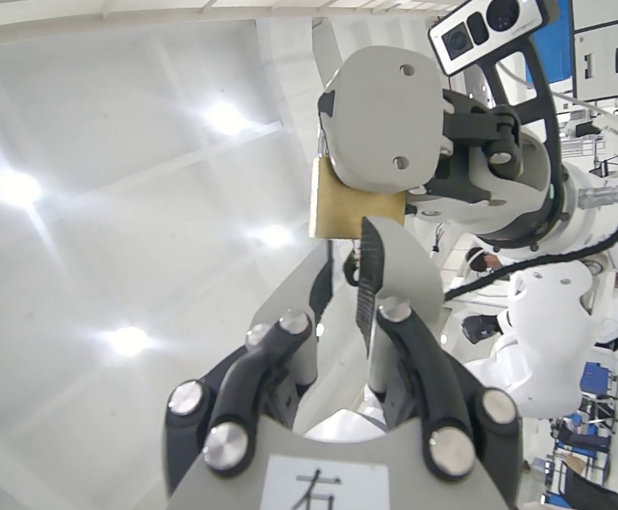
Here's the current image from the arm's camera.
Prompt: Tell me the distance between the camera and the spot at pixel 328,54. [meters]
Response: 4.29

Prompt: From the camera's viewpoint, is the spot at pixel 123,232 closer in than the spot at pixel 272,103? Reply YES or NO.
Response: YES

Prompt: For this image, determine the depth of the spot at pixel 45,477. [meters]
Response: 2.74

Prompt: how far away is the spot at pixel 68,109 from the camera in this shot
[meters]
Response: 2.61

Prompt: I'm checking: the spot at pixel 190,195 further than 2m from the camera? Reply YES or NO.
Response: YES

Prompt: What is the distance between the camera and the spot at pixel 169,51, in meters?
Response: 3.05

